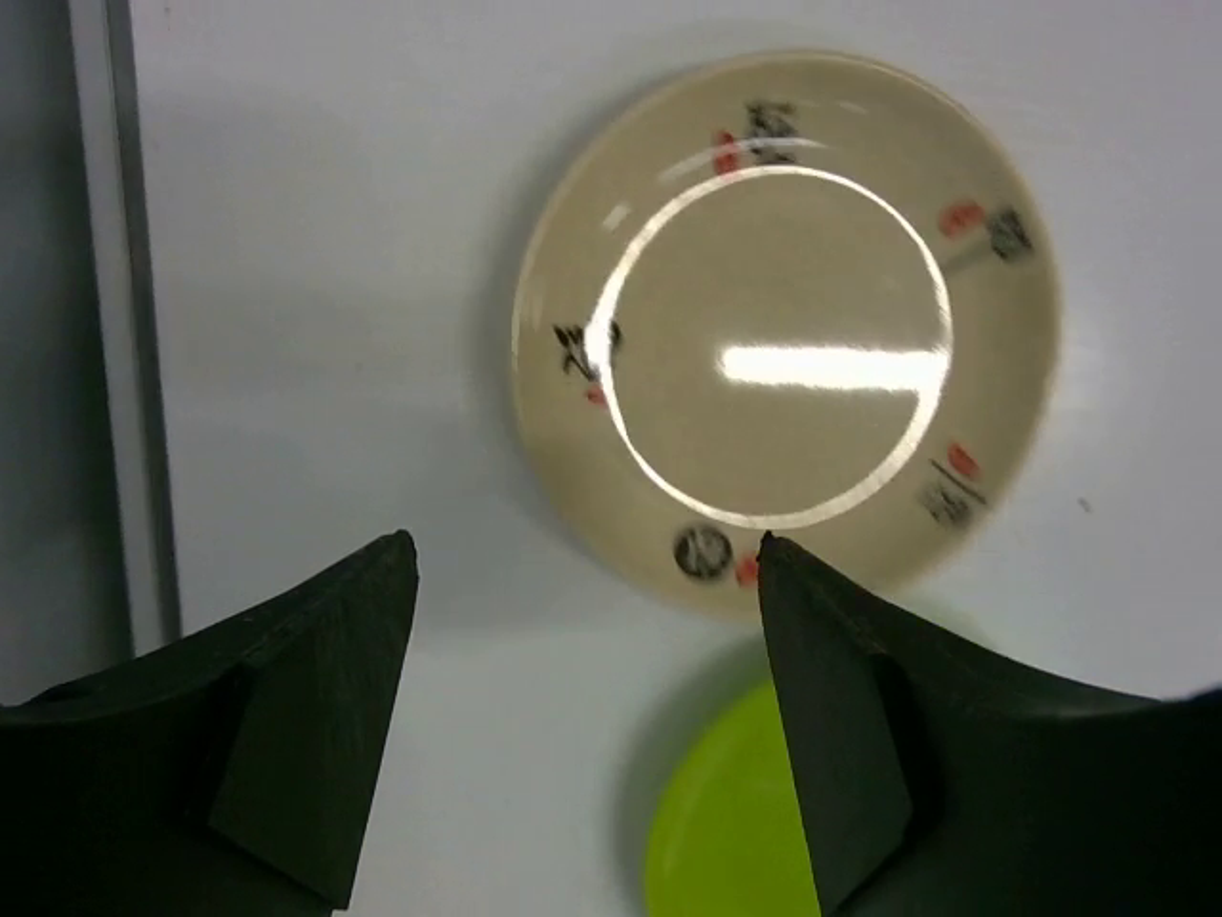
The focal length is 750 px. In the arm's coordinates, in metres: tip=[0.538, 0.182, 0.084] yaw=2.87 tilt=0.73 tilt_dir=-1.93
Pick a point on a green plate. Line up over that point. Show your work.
Green plate: pixel (728, 841)
Going straight down, the gripper lands at: (576, 498)
Offset right in the picture ≈ 0.046 m
Offset up in the picture ≈ -0.114 m
Picture right, in the arm's axes = (cos(yaw), sin(yaw)) = (cos(2.87), sin(2.87)) = (-0.963, 0.268)
Picture up, in the arm's axes = (-sin(yaw), cos(yaw)) = (-0.268, -0.963)
Move = offset right × picture right + offset up × picture up = 0.046 × (-0.963, 0.268) + (-0.114) × (-0.268, -0.963) = (-0.014, 0.122) m
Target = tip + move = (0.538, 0.182) + (-0.014, 0.122) = (0.524, 0.304) m
Distance to move = √((-0.014)² + 0.122²) = 0.123 m
Lined up already (within 0.02 m)? 0.123 ≥ 0.02, so no
